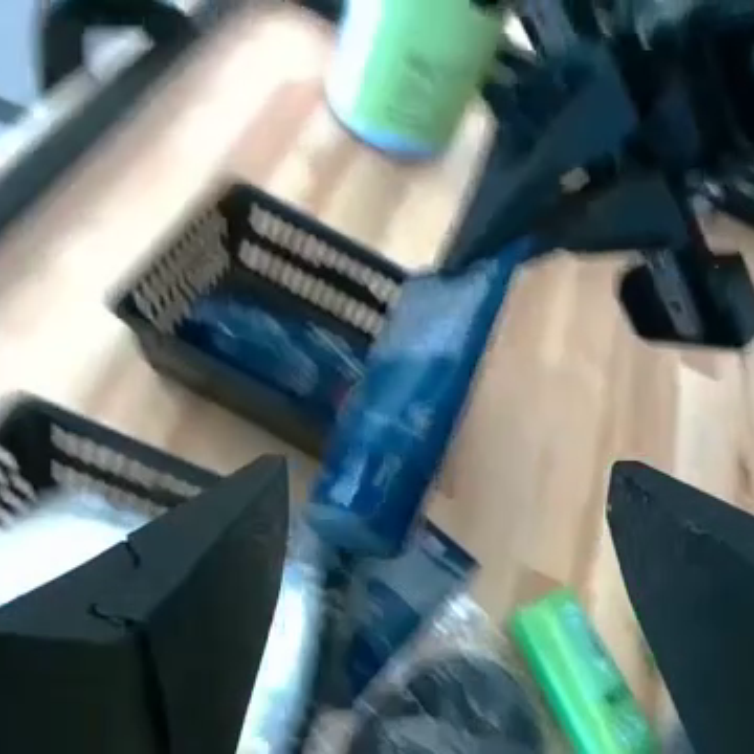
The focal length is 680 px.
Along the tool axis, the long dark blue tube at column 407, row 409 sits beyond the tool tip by 0.068 metres.
